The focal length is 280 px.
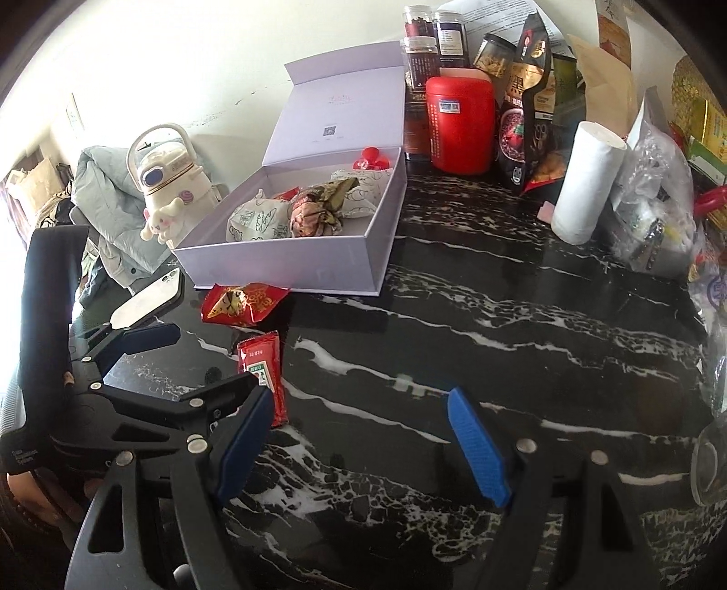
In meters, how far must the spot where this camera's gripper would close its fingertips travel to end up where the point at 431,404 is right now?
0.06

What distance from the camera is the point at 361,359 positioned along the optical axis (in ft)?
0.65

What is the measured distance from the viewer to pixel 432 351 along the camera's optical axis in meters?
0.19

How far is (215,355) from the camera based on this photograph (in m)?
0.22

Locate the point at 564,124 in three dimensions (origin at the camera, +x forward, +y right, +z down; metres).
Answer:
(0.259, 0.303, -0.284)

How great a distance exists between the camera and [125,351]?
0.485 feet

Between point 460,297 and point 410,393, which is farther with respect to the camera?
point 460,297

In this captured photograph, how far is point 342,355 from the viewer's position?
0.663 ft

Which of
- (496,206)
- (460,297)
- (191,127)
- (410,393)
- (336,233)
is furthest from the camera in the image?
(191,127)

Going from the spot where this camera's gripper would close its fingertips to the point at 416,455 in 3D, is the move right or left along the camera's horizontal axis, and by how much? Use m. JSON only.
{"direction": "right", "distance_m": 0.031}

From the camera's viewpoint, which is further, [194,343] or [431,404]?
[194,343]

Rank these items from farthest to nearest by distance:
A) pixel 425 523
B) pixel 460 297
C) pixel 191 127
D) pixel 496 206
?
pixel 191 127, pixel 496 206, pixel 460 297, pixel 425 523

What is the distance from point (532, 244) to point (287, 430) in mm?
282

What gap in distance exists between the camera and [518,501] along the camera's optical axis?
0.165 ft

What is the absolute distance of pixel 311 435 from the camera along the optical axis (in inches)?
6.52

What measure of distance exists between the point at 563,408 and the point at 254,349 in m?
0.23

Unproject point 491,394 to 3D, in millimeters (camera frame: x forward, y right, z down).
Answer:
(161, 84, 52)

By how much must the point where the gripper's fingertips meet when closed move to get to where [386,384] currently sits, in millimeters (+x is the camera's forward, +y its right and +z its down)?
(52, 16, 10)

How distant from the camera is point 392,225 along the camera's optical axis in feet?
0.91

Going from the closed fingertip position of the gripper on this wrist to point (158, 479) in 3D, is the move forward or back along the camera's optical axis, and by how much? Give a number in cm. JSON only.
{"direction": "back", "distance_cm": 7.4}

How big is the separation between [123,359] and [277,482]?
10.16 inches

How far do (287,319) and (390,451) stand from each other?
5.47 inches

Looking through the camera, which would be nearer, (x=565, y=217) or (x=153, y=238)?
(x=565, y=217)

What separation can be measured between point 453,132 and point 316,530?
1.482ft

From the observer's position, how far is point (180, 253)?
25.0cm

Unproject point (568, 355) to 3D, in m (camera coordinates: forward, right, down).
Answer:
(0.164, 0.154, 0.030)

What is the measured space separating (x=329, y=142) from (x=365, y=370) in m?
0.34
